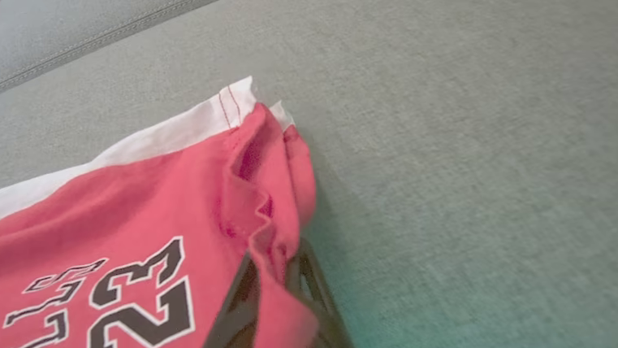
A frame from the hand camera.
Operator: In the actual world, pixel (84, 254) is how far from pixel (368, 23) in centimetres?
Robot: Somewhere around 19.4 cm.
Operator: depth of pixel (84, 254)
Answer in centimetres.
Robot: 13.0 cm.
Operator: What's the spatial distance between pixel (593, 273) and pixel (23, 118) in centimetres?
Robot: My estimate is 31.3 cm.
Operator: If I'm looking through this camera, how far away is pixel (389, 187) in centimetres?
Robot: About 15.4 cm from the camera.
Operator: Which of these is closer to the viewer: pixel (23, 118) or pixel (396, 319)?
Robot: Going with pixel (396, 319).
Operator: I need to know: is pixel (593, 273) over 7 cm from the camera? Reply YES or NO.
Robot: YES.
Operator: Tell which is farther away: pixel (411, 67) or pixel (368, 23).
Robot: That's pixel (368, 23).
Operator: Between pixel (396, 319) and pixel (411, 67), how far is it in centimetres?
Robot: Around 12.8 cm.
